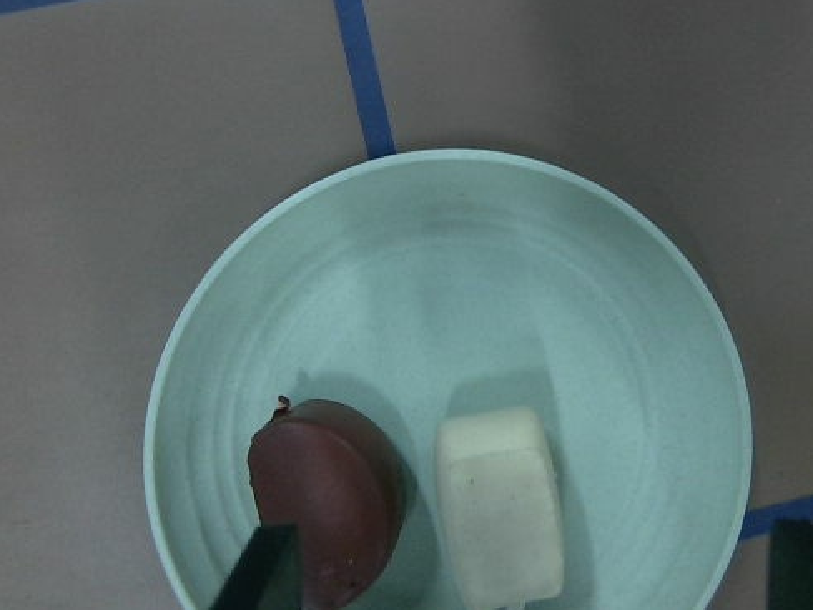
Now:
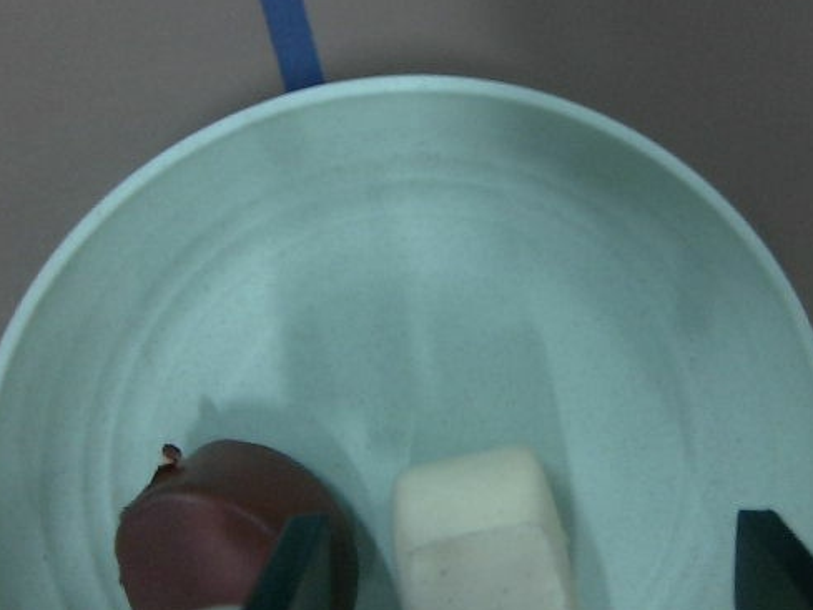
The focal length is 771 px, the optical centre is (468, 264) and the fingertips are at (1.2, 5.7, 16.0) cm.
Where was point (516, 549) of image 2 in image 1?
[521, 466]
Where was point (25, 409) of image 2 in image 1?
[186, 369]
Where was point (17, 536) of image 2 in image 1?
[171, 460]
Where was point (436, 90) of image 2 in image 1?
[473, 159]
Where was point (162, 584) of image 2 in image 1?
[279, 486]
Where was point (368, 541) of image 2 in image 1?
[412, 479]
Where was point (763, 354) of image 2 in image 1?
[698, 352]
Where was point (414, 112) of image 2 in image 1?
[456, 173]
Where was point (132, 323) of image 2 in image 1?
[256, 314]
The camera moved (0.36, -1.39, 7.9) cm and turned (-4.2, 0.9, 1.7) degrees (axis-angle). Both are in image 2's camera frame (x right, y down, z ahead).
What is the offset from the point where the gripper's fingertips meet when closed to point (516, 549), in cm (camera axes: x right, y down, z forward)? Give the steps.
Same point in image 1: (521, 466)
Lens distortion: small
Without the rotation = (521, 466) rotated by (4.2, -0.9, -1.7) degrees = (513, 405)
Shift in y = 405 - 549 = -144 px
Pixels from centre = 405 - 264 = 141 px
Depth = (focal length * move down - pixels from centre * move ahead) / shift = (771 * (-1.39) - 141 * 7.9) / (-144) = (-1071.69 - 1113.9) / (-144) = -2185.59 / (-144) = 15.2 cm
Right of the camera = (x - centre x) * depth / focal length = (516 - 468) * 15.2 / 771 = 0.9 cm
Down from the camera = (y - centre y) * depth / focal length = (549 - 264) * 15.2 / 771 = 5.6 cm
Offset = (right, down, depth) - fingertips = (0.9, 5.6, 15.2) - (1.2, 5.7, 16.0) = (-0.3, -0.1, -0.8) cm
Between the fingers? yes
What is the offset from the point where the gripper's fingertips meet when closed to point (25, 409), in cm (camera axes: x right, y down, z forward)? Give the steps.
Same point in image 1: (186, 369)
Lens distortion: small
Without the rotation = (186, 369) rotated by (4.2, -0.9, -1.7) degrees = (177, 321)
Shift in x = 177 - 25 = 152 px
Pixels from centre = 177 - 468 = -291 px
Depth = (focal length * move right - pixels from centre * move ahead) / shift = (771 * 0.36 - (-291) * 7.9) / 152 = (277.56 - (-2298.9)) / 152 = 2576.46 / 152 = 17.0 cm
Right of the camera = (x - centre x) * depth / focal length = (25 - 468) * 17.0 / 771 = -9.8 cm
Down from the camera = (y - centre y) * depth / focal length = (409 - 264) * 17.0 / 771 = 3.2 cm
Offset = (right, down, depth) - fingertips = (-9.8, 3.2, 17.0) - (1.2, 5.7, 16.0) = (-11.0, -2.5, 1.0) cm
Between the fingers? no
